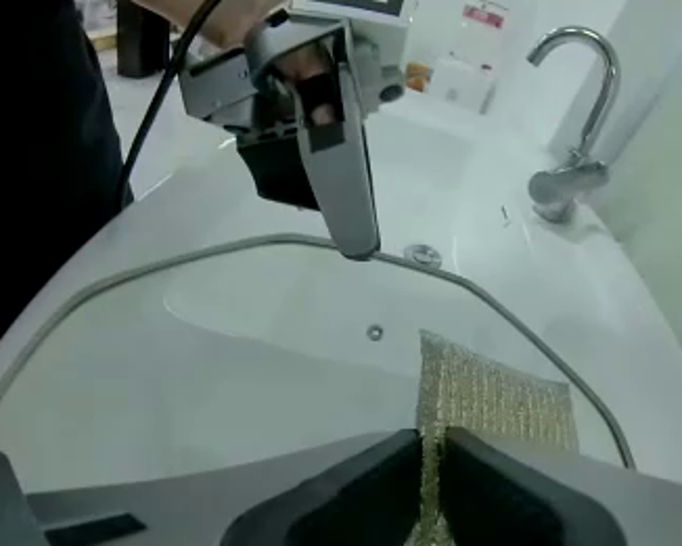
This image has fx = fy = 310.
[INFO] camera range to the surface at (348,478): 74 millimetres
[INFO] Distance (the surface at (490,3), the surface at (199,15)): 1639 millimetres
[INFO] the surface at (490,3) minus the surface at (542,490) depth: 1043 millimetres
[INFO] estimated depth of the surface at (607,356): 229 millimetres
[INFO] distance from camera to the surface at (394,191): 623 millimetres
